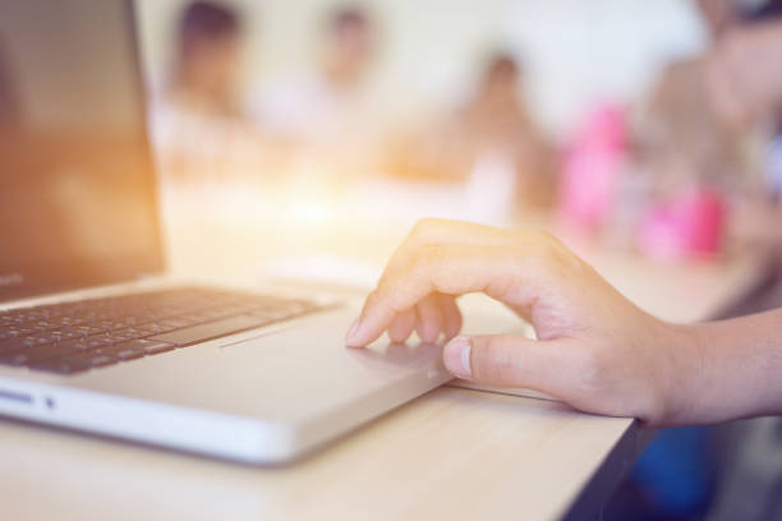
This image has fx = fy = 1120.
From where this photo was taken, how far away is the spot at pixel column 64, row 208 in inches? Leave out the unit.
27.1

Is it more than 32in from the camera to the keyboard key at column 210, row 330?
No.

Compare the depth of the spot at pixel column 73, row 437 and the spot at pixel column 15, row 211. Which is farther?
spot at pixel column 15, row 211

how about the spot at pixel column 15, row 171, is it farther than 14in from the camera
Yes.

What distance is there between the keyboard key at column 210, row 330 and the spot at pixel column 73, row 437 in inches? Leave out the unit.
4.3

